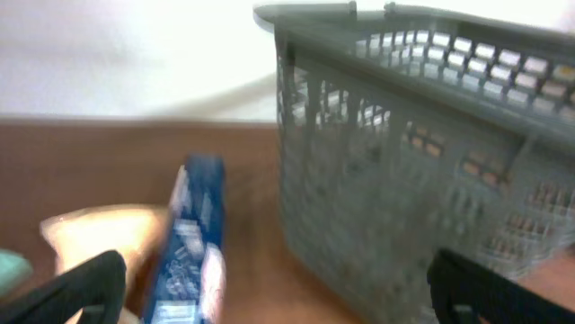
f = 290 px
In the gripper frame, the vertical correction needed to align with the blue packet is 0.135 m down.
Lining the jaws up with the basket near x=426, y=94 requires a translation of 0.076 m to the right and 0.036 m up.
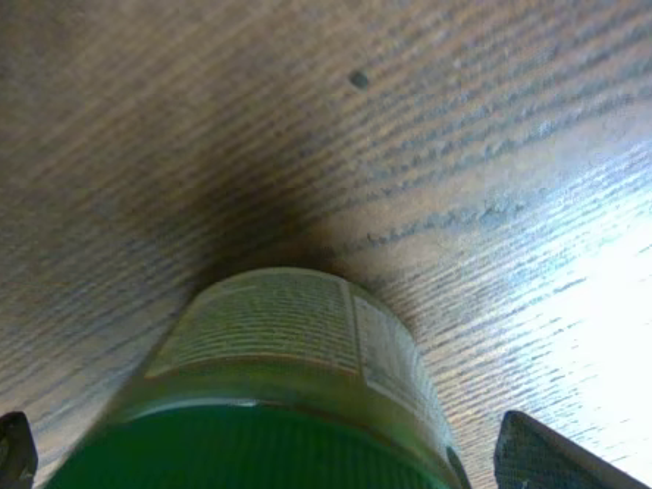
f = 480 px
In the gripper frame, the vertical correction needed to align with the green-lidded jar is 0.029 m up.
